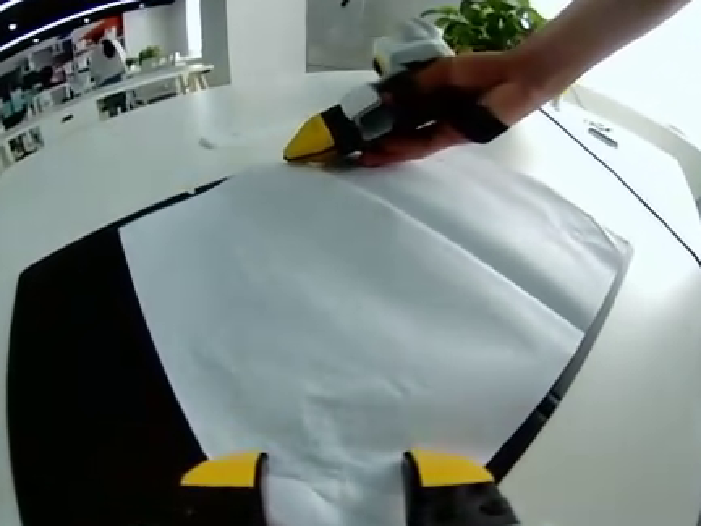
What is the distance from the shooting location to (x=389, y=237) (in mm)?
225

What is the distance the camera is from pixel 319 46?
3060 mm

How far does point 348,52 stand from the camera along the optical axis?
2924 millimetres

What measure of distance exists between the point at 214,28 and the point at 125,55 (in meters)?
2.087

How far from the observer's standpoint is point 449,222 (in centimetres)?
23.9

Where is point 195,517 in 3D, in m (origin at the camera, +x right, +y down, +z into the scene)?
(-0.038, 0.061, 0.060)

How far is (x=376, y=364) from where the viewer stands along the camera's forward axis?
0.149 metres

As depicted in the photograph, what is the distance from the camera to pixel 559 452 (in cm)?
11.6

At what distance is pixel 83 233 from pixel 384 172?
0.283 metres

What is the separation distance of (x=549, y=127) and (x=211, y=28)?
2.754 m

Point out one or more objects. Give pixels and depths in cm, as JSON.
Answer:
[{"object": "page", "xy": [345, 298], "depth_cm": 18.2}]

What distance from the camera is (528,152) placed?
1.472 feet

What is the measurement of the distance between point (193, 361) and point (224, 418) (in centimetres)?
3.6

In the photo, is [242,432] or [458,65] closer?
[242,432]

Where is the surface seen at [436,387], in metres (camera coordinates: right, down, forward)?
(0.038, 0.054, 0.140)

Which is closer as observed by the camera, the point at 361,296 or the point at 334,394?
the point at 334,394

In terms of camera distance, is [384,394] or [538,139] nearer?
[384,394]

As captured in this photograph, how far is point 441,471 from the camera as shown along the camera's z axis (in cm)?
8.8
